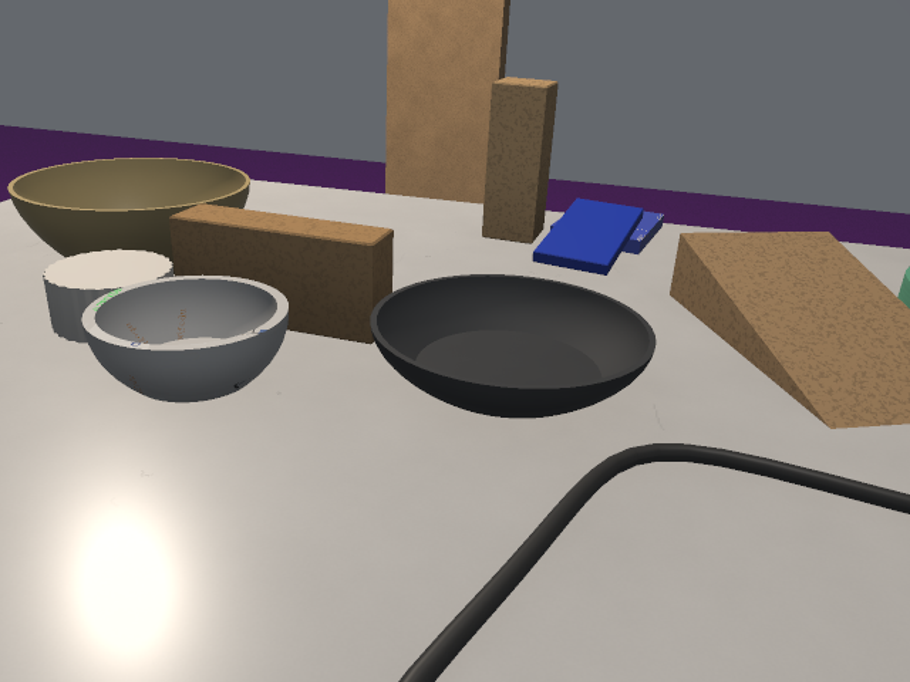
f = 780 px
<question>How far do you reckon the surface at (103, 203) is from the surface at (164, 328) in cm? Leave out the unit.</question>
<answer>15.6</answer>
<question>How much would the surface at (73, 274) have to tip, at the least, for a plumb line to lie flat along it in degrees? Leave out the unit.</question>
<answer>90</answer>
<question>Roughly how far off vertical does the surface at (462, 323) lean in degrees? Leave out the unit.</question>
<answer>52</answer>
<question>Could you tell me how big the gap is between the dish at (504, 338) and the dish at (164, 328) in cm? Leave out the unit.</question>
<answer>2.9</answer>
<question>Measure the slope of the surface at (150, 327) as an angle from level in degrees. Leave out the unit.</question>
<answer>60</answer>
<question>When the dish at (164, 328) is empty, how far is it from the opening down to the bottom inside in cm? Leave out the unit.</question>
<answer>2.1</answer>
